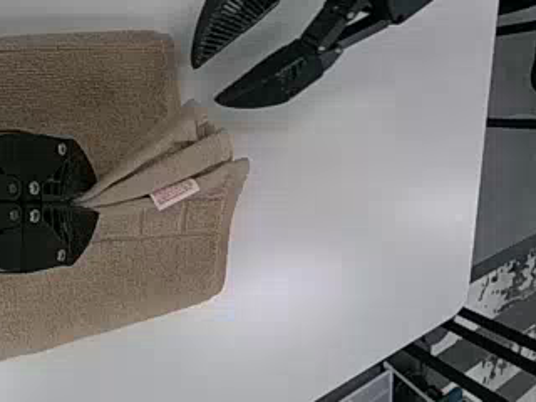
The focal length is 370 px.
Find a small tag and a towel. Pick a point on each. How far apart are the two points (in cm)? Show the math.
Small tag: at (168, 196), depth ≈ 25.8 cm
Towel: at (79, 86), depth ≈ 25.4 cm
Offset in the image plane ≈ 9.9 cm
Depth offset = 25.8 - 25.4 = 0.4 cm
Distance = √(offset in the image plane² + depth offset²) = √(9.9² + 0.4²) = 9.9 cm
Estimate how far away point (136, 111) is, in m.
0.27
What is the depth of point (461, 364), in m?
2.45
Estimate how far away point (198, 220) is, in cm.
29.7
